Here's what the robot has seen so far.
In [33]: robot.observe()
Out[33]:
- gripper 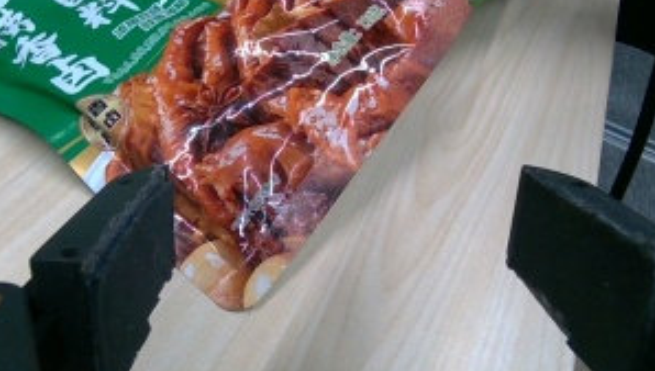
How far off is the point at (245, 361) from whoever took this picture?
~6.0 inches.
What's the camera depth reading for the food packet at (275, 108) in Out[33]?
~7.3 inches.
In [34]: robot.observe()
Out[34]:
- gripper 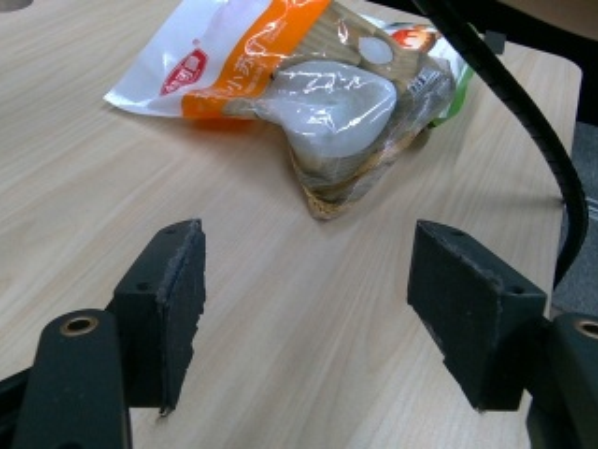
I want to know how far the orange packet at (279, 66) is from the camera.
~10.9 inches.
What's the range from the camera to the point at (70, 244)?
~8.1 inches.
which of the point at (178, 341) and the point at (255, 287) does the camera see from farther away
The point at (255, 287).
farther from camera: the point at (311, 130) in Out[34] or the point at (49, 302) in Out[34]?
The point at (311, 130) in Out[34].
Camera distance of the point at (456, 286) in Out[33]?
~7.2 inches.
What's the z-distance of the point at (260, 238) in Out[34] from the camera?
~8.8 inches.
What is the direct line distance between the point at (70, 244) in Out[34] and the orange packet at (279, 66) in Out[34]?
~6.9 inches.
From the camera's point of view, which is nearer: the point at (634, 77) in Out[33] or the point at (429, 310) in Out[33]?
The point at (429, 310) in Out[33].
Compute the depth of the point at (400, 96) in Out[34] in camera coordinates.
~10.0 inches.
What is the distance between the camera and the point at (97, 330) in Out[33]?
~2.6 inches.
